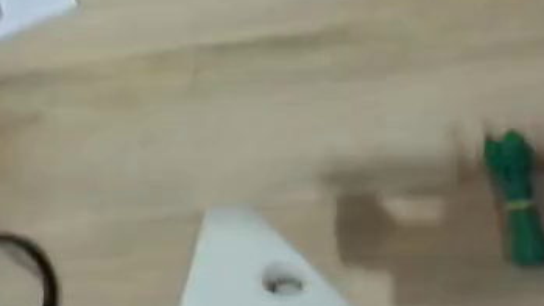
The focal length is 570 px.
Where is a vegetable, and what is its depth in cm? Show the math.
Location: (518, 197)
Opposite edges: (503, 133), (532, 266)
Apparent size = √((532 - 503)² + (266 - 133)²) = 136 px
Physical size ≈ 10.2 cm
Depth = focal length · physical size / apparent size = 570 · 10.2 / 136 = 42.8 cm
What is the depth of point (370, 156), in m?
0.449
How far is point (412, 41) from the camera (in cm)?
46.6
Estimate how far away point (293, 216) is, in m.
0.445
